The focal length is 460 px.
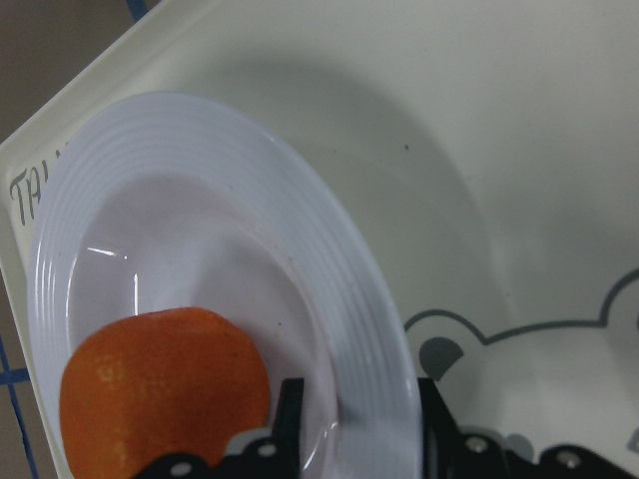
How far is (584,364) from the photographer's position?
14.4cm

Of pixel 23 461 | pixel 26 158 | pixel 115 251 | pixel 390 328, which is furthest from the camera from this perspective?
pixel 23 461

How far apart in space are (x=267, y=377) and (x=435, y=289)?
77 millimetres

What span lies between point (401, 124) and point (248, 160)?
5.8 centimetres

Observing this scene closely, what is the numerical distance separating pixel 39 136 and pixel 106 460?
20.6 cm

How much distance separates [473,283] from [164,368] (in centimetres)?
10.8

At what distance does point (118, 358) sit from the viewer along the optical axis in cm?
15.4

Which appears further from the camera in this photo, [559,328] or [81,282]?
[81,282]

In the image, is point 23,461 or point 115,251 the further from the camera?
point 23,461

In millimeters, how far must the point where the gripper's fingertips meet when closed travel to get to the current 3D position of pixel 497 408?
49

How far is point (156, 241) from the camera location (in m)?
0.214

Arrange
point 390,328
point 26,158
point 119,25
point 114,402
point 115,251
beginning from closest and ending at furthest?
point 390,328
point 114,402
point 115,251
point 119,25
point 26,158

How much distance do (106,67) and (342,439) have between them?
0.681 ft

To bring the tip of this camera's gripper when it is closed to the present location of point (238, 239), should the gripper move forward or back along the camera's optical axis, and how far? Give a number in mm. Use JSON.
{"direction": "forward", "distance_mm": 35}

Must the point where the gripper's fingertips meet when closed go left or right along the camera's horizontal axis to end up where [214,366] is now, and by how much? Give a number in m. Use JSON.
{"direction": "left", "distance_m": 0.050}

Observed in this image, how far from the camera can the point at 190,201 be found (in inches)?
7.24

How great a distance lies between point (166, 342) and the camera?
16.2 centimetres

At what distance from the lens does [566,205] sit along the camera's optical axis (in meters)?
0.141

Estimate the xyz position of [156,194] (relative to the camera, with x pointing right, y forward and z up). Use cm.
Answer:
(-6.6, 18.4, 1.8)

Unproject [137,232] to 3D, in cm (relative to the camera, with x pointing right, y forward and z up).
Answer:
(-8.3, 20.9, 0.3)

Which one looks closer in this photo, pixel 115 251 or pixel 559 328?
pixel 559 328

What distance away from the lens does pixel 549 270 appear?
146mm

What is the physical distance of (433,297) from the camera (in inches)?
6.57

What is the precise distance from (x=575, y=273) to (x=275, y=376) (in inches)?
4.67

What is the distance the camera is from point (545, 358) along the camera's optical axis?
0.150 m

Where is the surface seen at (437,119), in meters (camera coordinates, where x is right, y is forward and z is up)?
(0.040, 0.158, 0.041)

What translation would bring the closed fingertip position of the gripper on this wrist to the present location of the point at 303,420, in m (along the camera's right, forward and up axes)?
(-0.019, 0.027, -0.015)
